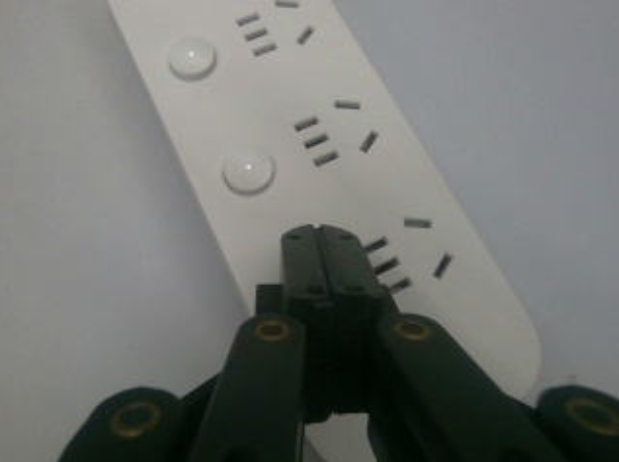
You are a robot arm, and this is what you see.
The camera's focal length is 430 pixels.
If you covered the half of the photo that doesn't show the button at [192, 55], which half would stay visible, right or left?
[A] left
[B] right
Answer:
A
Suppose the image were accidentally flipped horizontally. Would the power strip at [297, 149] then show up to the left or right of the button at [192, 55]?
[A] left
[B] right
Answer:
A
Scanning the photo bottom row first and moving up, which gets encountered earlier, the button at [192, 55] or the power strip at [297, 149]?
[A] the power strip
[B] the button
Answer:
A
